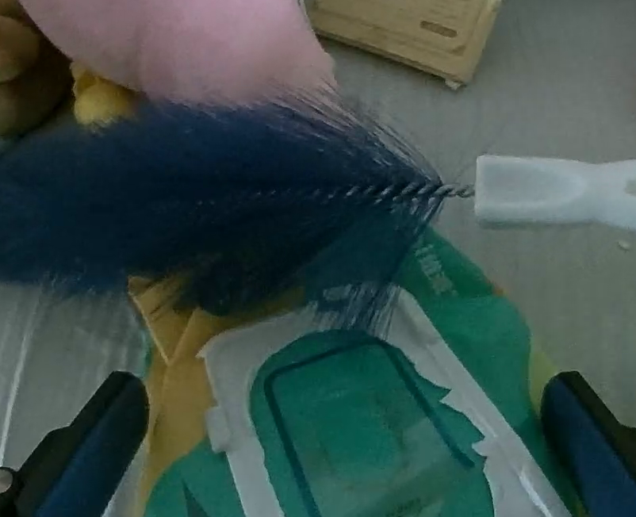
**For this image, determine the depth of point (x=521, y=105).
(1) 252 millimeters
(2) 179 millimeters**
(2)

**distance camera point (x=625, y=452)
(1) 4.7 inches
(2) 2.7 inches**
(2)

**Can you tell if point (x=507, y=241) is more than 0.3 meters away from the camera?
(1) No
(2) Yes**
(1)

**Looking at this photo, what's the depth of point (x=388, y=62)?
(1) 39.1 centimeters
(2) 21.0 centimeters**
(2)

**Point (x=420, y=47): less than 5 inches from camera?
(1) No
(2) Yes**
(1)

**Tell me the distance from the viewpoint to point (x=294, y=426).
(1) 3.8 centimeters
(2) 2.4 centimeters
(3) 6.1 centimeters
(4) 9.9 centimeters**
(4)

